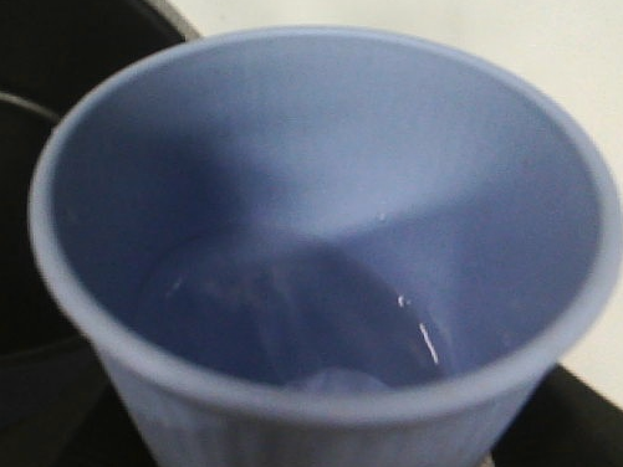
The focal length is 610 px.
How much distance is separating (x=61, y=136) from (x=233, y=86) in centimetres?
3.8

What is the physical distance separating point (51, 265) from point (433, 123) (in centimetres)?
7.2

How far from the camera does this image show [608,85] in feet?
1.058

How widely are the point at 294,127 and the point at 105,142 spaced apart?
0.041m

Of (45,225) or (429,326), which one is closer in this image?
(45,225)

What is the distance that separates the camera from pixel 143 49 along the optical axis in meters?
0.251

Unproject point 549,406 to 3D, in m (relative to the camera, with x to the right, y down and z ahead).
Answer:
(0.035, 0.025, 0.091)

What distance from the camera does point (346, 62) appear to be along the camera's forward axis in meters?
0.120

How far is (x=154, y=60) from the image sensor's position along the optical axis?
0.376 ft

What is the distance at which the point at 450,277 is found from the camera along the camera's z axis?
0.125m

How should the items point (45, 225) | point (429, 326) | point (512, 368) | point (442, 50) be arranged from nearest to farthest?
point (512, 368) < point (45, 225) < point (442, 50) < point (429, 326)

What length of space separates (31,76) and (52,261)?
9.26 inches

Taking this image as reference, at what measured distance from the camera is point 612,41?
0.313m

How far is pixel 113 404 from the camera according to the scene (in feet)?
0.320

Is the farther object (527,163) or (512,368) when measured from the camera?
(527,163)

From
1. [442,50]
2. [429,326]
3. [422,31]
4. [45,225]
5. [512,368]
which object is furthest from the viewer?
[422,31]

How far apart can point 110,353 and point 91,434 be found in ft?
0.083

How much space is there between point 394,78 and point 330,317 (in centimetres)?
6.2

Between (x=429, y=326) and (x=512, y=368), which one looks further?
(x=429, y=326)

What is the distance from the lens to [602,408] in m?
0.088

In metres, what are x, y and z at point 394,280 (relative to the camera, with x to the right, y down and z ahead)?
(0.019, 0.011, 0.142)

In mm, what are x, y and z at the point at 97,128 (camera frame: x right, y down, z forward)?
(-37, -18, 107)

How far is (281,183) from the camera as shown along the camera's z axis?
141 mm
